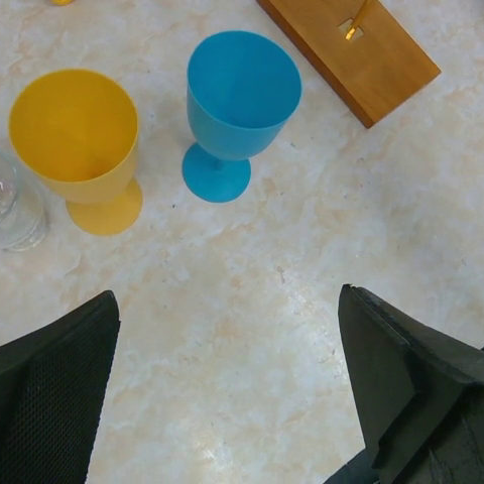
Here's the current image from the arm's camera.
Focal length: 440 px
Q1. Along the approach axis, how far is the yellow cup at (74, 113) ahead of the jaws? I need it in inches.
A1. 8.0

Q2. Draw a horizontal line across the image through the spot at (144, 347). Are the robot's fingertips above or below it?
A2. above

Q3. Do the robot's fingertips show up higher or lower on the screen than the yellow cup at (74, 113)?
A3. lower

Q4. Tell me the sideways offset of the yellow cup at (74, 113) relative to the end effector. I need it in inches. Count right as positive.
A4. -4.8

